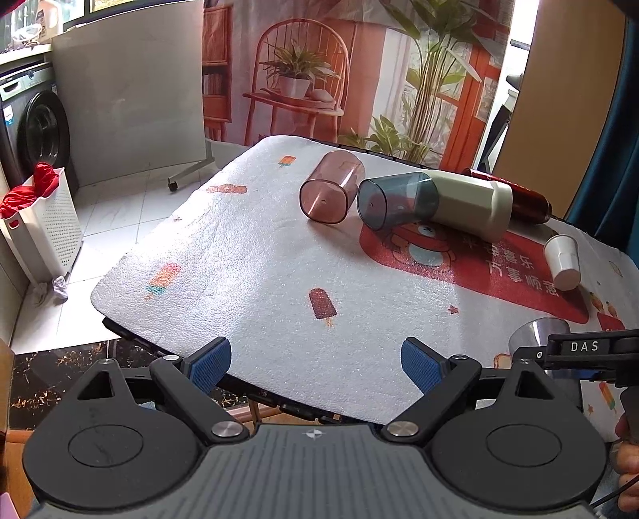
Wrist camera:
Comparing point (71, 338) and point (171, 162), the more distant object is point (171, 162).
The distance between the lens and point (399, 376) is 23.2 centimeters.
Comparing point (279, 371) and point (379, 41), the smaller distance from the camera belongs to point (279, 371).
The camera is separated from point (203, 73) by 107.7 centimeters.
